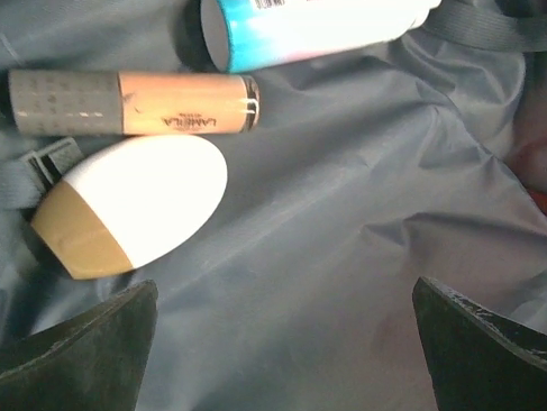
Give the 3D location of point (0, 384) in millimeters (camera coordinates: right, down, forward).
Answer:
(-43, 28, 69)

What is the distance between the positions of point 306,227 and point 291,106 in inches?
2.95

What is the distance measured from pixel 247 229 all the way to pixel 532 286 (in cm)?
17.2

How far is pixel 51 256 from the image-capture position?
8.29 inches

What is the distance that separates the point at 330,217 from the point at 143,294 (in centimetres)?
15.7

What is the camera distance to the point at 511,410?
0.082m

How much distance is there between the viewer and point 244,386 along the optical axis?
246 millimetres

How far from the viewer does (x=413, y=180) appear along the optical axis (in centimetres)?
29.5

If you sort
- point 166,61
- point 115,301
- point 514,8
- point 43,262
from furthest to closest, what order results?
point 514,8 > point 166,61 > point 43,262 > point 115,301

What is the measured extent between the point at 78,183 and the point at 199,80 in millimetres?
79

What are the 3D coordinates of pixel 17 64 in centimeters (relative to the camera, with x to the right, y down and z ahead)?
(-11.7, -6.4, 20.9)

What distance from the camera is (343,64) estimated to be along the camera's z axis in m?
0.288

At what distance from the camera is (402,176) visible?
29.0 centimetres

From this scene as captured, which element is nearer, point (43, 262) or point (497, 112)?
point (43, 262)

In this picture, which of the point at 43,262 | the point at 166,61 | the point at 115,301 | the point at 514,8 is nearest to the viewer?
the point at 115,301

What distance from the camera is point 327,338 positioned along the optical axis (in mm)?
258

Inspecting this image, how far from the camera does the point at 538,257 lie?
26.7 cm

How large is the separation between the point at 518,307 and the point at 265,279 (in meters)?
0.146

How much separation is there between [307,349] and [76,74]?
0.189 meters

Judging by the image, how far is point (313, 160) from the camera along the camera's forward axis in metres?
0.265

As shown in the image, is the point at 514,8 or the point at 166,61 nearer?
the point at 166,61

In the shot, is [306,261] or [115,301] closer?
[115,301]

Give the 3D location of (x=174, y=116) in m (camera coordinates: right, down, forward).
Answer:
(-0.050, -0.045, 0.227)
